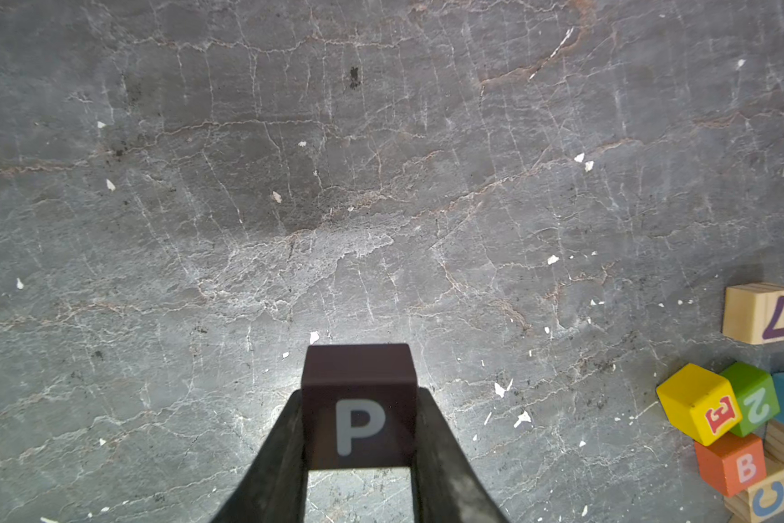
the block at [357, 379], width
2.9 cm
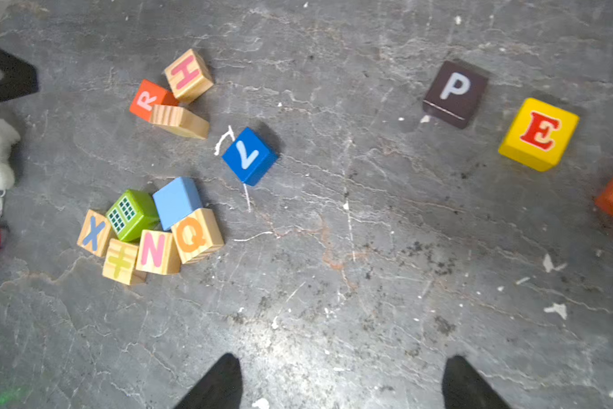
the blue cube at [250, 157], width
3.1 cm
